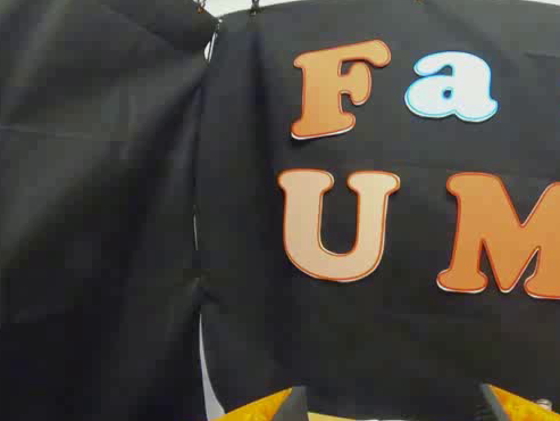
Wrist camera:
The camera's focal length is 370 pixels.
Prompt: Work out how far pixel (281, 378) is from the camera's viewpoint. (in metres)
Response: Estimated at 0.971 metres.

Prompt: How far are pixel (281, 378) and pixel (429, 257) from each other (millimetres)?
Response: I get 599 millimetres.

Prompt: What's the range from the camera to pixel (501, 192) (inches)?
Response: I'd estimate 27.5 inches.

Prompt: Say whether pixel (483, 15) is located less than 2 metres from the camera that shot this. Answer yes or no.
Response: Yes.

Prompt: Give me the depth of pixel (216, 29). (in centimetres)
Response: About 112.8 centimetres.

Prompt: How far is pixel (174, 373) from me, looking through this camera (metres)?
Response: The depth is 0.927 metres.

